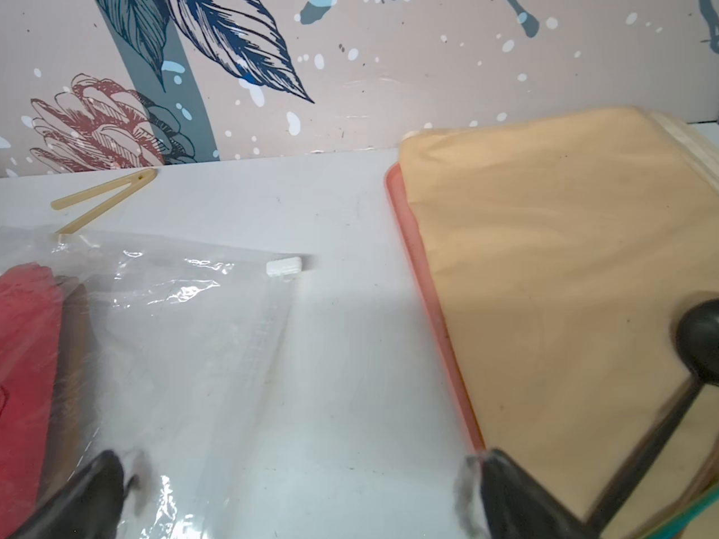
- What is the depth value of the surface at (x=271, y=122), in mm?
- about 469 mm
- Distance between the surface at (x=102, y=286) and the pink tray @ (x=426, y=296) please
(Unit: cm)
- about 32.3 cm
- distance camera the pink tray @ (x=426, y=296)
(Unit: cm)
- about 32.4 cm
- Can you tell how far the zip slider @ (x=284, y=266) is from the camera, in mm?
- about 354 mm
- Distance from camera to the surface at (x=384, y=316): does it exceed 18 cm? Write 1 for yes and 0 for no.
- 1
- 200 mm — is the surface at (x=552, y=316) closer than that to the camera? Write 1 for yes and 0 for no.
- 0
